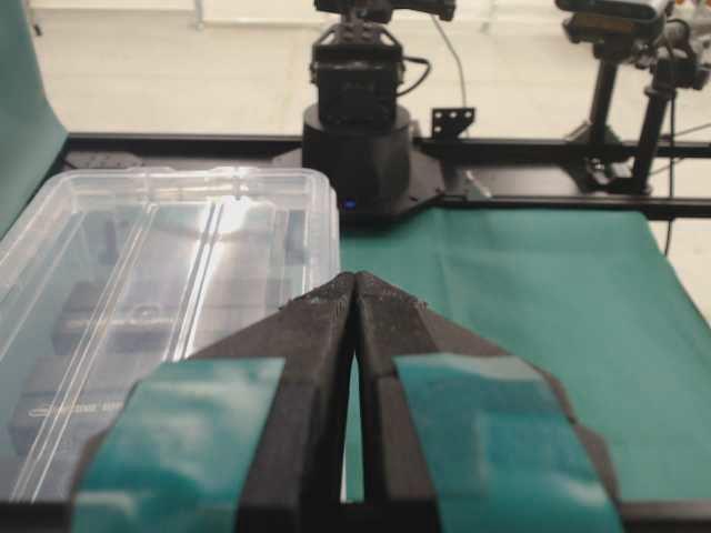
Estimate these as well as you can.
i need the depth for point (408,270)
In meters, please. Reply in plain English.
0.698 m.
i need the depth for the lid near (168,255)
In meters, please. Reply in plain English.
0.496 m.
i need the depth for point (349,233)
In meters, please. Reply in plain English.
0.759 m.
